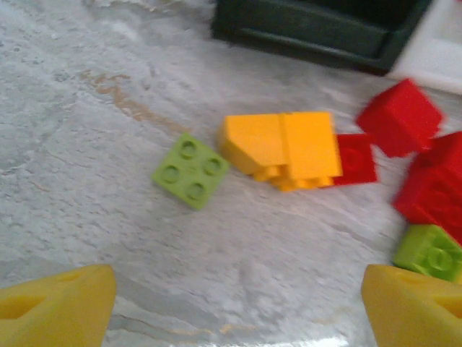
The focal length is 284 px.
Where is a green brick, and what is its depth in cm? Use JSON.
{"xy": [191, 170], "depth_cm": 15.1}
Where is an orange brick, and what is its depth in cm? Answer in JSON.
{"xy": [284, 148], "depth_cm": 15.5}
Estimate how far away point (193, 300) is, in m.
0.16
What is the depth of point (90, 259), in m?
0.15
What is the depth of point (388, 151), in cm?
20.3
